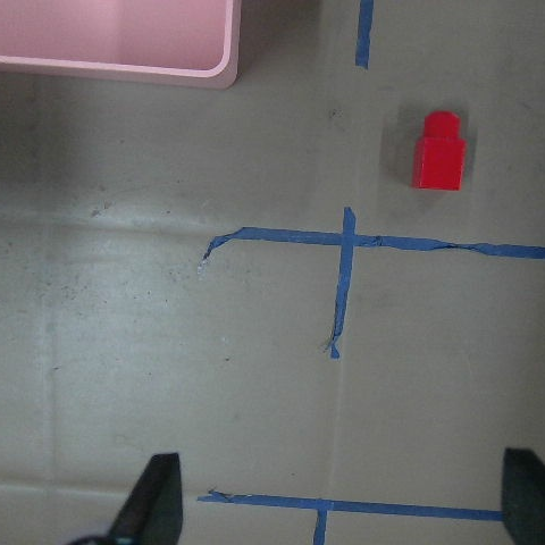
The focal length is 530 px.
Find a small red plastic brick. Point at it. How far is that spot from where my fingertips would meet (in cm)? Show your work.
Where the fingertips would meet: at (338, 462), depth ≈ 16.0 cm
Small red plastic brick: at (439, 148), depth ≈ 38.8 cm
Ahead = object depth − fingertip depth = 38.8 − 16.0 = 22.8 cm
Right of the fingertips ≈ 9.1 cm
Down from the fingertips ≈ -14.9 cm
Total distance = √(ahead² + right² + down²) = √(22.8² + 9.1² + (-14.9)²) = 28.7 cm
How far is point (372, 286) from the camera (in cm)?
44.0
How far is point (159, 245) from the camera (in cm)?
43.5
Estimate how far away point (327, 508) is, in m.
0.477
